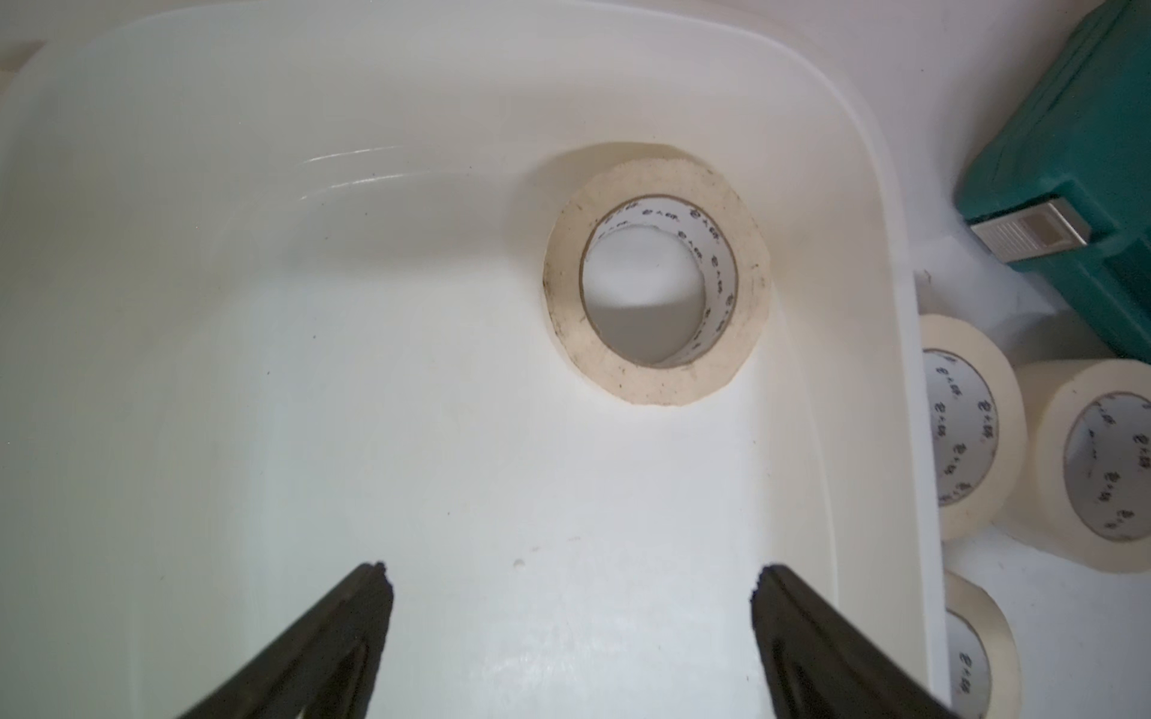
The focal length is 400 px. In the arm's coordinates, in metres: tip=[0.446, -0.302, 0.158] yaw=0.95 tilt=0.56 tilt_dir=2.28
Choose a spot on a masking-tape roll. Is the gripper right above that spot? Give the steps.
Masking-tape roll: at (669, 196)
Going straight down, the gripper lands at: (538, 471)
Error right in the image ≈ 0.062 m
Error up in the image ≈ 0.133 m
Image right, in the arm's axes = (cos(yaw), sin(yaw)) = (cos(0.95), sin(0.95)) = (0.582, 0.813)
Image up, in the arm's axes = (-sin(yaw), cos(yaw)) = (-0.813, 0.582)
Move = error right × image right + error up × image up = 0.062 × (0.582, 0.813) + 0.133 × (-0.813, 0.582) = (-0.072, 0.128) m
Goal = tip + move = (0.446, -0.302) + (-0.072, 0.128) = (0.374, -0.174) m
Length of the move = √((-0.072)² + 0.128²) = 0.147 m
Lined up (within 0.02 m)? 0.147 ≥ 0.02, so no
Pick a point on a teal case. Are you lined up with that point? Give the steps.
Teal case: at (1037, 168)
Going straight down, the gripper lands at: (538, 471)
Error right in the image ≈ 0.269 m
Error up in the image ≈ 0.155 m
Image right, in the arm's axes = (cos(yaw), sin(yaw)) = (cos(0.95), sin(0.95)) = (0.582, 0.813)
Image up, in the arm's axes = (-sin(yaw), cos(yaw)) = (-0.813, 0.582)
Move = error right × image right + error up × image up = 0.269 × (0.582, 0.813) + 0.155 × (-0.813, 0.582) = (0.031, 0.309) m
Goal = tip + move = (0.446, -0.302) + (0.031, 0.309) = (0.477, 0.007) m
Length of the move = √(0.031² + 0.309²) = 0.311 m
Lined up (within 0.02 m)? 0.311 ≥ 0.02, so no
